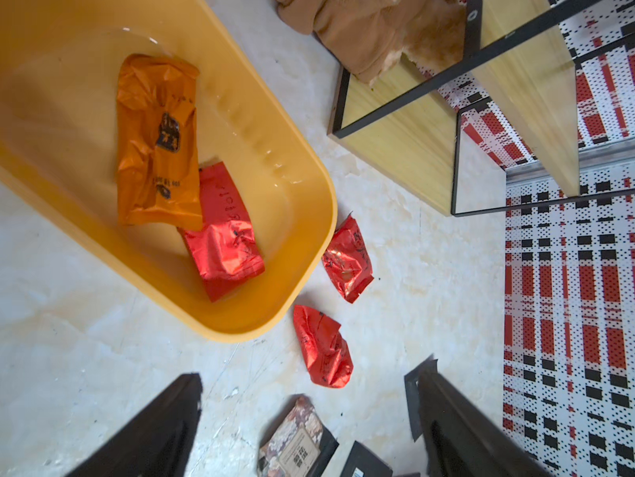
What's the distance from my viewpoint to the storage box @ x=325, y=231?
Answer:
around 24.6 centimeters
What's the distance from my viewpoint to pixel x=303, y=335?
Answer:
around 27.6 centimeters
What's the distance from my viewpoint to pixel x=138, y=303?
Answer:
around 20.6 centimeters
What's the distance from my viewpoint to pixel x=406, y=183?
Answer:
around 41.5 centimeters
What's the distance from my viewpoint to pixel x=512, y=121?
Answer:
around 25.7 centimeters
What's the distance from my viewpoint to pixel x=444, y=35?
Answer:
around 29.5 centimeters
